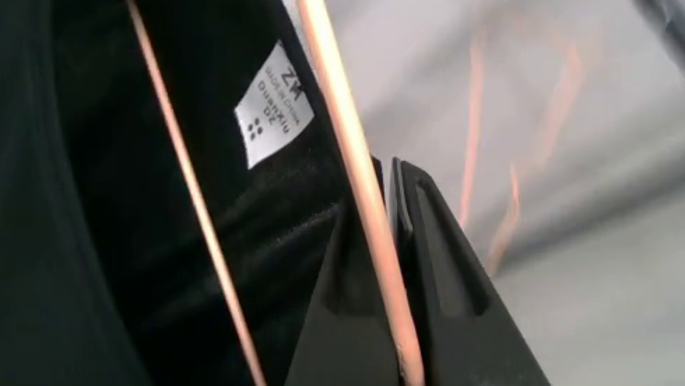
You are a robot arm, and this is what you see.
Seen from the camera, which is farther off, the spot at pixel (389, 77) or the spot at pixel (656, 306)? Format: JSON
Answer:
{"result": "spot at pixel (389, 77)"}
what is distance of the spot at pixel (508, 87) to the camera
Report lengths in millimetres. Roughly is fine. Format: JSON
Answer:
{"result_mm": 1169}
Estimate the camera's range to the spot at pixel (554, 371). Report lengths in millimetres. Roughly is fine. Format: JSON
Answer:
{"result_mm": 1256}
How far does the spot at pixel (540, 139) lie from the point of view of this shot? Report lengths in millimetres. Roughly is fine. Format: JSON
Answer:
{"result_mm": 1134}
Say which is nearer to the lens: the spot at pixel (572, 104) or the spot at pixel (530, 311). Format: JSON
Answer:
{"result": "spot at pixel (572, 104)"}
